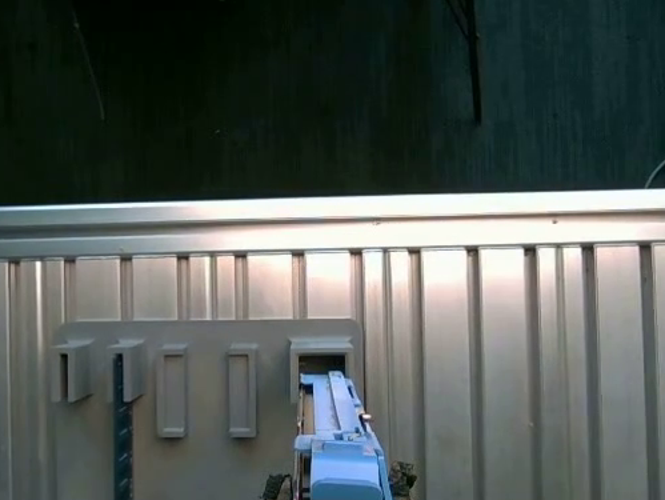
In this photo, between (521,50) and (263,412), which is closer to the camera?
(263,412)

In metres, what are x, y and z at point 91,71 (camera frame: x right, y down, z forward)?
(-0.546, -0.404, 1.173)

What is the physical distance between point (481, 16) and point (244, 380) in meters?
1.131

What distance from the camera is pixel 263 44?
3.893 ft

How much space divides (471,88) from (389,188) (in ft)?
0.944

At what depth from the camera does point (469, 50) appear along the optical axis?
110.0 cm

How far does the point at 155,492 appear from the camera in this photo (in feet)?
1.110

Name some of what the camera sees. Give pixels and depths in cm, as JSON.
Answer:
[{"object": "disk", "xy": [301, 494], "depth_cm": 13.3}]

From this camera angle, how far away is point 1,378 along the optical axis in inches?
13.61

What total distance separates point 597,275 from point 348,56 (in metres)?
0.946

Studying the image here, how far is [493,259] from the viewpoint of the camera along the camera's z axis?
368 millimetres

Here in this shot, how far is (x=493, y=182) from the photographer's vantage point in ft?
3.883

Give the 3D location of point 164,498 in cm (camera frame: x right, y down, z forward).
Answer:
(-11.2, 16.6, 33.8)

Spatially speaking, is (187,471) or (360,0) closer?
(187,471)

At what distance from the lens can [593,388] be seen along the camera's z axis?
364mm

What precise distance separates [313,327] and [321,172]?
84.7 cm

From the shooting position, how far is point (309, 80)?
3.884 ft

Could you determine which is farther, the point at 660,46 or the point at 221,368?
the point at 660,46
